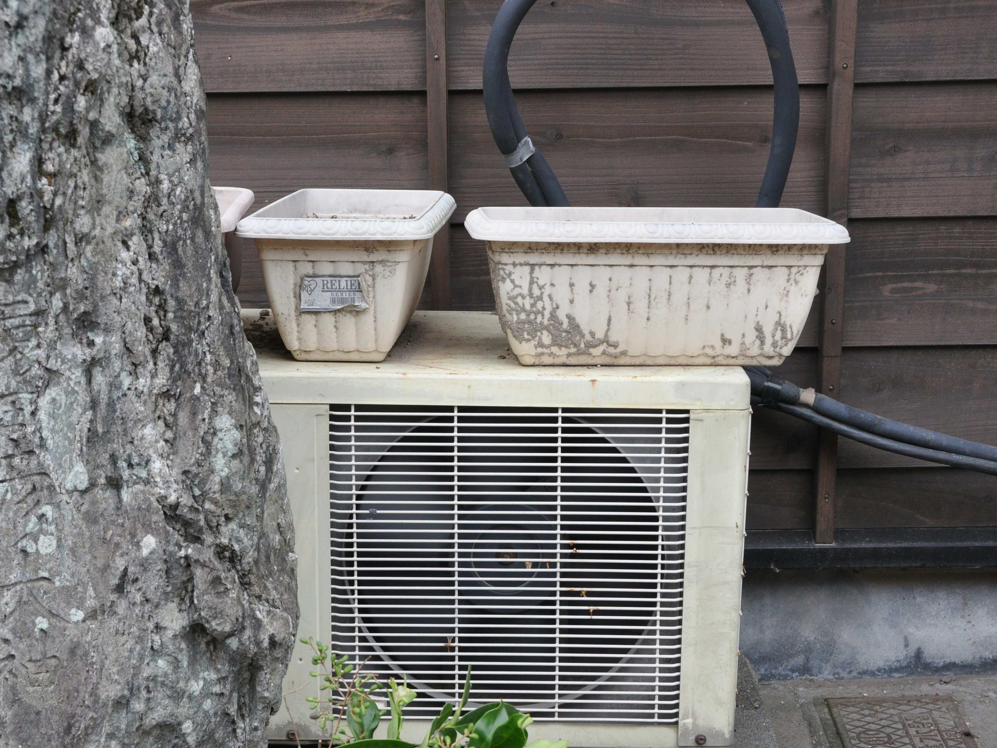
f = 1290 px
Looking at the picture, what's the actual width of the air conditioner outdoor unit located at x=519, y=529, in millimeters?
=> ~694 mm
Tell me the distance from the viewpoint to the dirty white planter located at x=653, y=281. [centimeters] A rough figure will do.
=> ~178 cm
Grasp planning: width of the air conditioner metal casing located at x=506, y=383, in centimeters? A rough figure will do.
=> ~72 cm
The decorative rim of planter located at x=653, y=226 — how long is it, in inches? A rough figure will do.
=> ~20 in
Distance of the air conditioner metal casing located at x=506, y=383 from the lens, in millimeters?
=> ~1779 mm
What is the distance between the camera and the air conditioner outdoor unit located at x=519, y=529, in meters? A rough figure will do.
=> ~1.83 m
